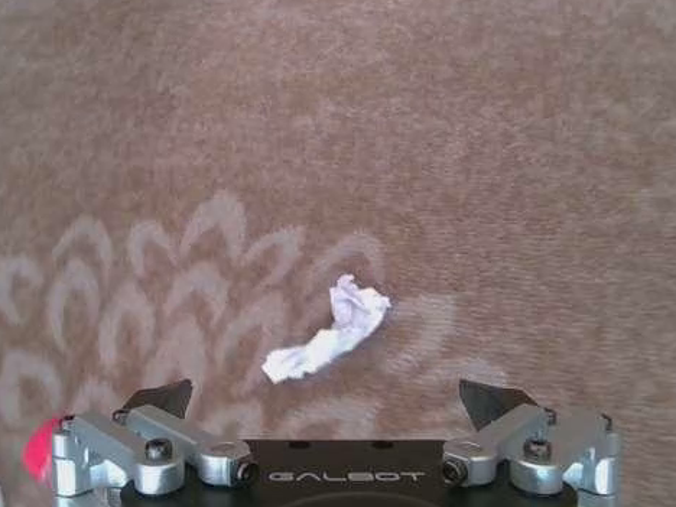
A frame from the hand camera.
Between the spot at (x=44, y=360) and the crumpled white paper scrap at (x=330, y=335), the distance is 0.177 metres.
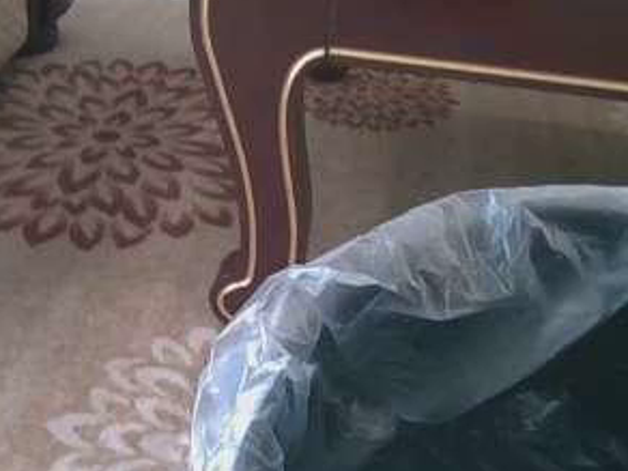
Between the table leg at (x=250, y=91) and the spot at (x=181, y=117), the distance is 0.567 metres.
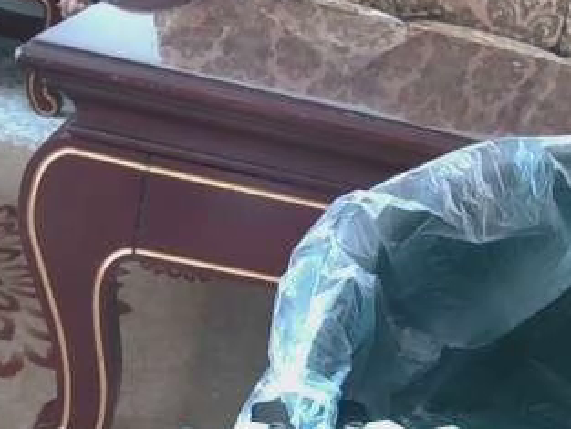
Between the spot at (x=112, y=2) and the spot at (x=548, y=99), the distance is 0.567 metres.
